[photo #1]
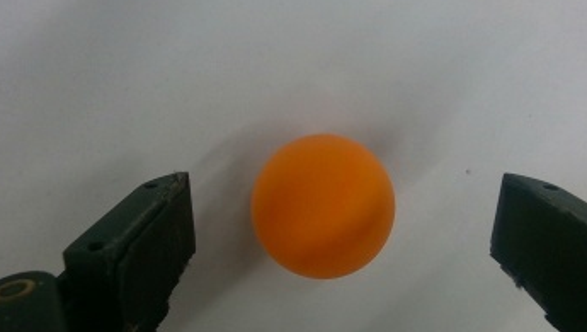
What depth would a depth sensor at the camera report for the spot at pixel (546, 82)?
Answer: approximately 13.7 cm
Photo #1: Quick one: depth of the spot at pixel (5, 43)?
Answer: approximately 12.0 cm
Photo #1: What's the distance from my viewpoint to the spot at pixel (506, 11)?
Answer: approximately 13.3 cm
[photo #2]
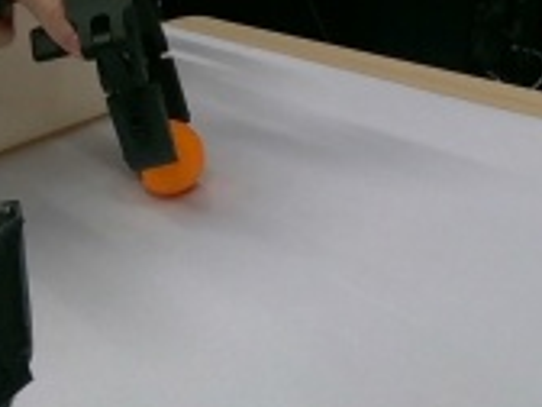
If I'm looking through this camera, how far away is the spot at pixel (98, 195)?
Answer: approximately 39.9 cm
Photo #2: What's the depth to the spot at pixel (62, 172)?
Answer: approximately 43.0 cm
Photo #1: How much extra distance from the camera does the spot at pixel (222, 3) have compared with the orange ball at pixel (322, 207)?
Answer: approximately 2.8 cm
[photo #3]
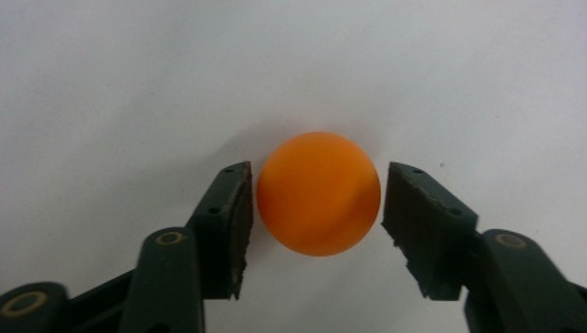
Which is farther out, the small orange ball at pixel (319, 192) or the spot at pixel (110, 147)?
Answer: the spot at pixel (110, 147)
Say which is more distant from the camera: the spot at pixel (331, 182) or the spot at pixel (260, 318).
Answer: the spot at pixel (260, 318)
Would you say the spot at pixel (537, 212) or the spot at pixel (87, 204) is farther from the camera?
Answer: the spot at pixel (537, 212)
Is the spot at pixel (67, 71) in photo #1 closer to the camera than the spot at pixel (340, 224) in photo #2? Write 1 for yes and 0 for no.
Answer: 1
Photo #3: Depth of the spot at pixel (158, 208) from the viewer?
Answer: approximately 12.4 cm
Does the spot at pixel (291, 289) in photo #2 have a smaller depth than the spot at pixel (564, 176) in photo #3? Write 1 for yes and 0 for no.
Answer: 0
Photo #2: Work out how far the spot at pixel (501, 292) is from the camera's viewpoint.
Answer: approximately 30.2 cm
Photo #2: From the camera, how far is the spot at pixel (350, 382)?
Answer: approximately 26.1 cm
